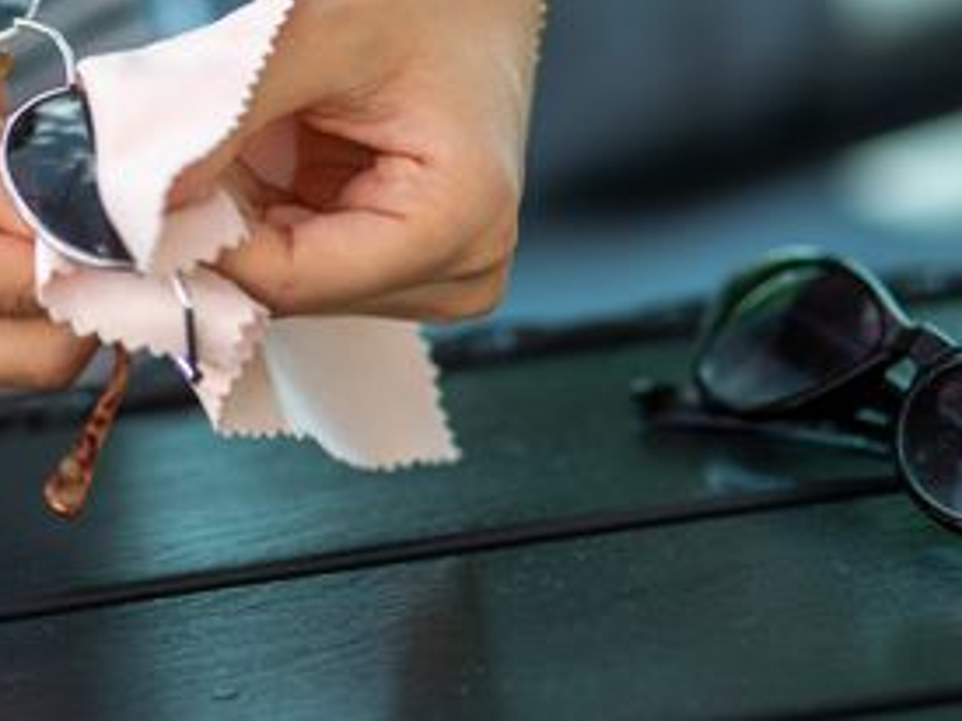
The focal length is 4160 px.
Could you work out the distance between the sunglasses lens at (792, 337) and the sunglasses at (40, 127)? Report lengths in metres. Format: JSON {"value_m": 0.23}
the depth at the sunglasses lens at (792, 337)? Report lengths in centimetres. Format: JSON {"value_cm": 111}
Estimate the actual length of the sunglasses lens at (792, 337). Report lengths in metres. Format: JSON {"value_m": 0.05}
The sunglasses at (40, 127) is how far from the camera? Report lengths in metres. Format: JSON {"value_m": 0.99}
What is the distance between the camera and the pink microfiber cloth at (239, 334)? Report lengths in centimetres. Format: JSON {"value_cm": 100}
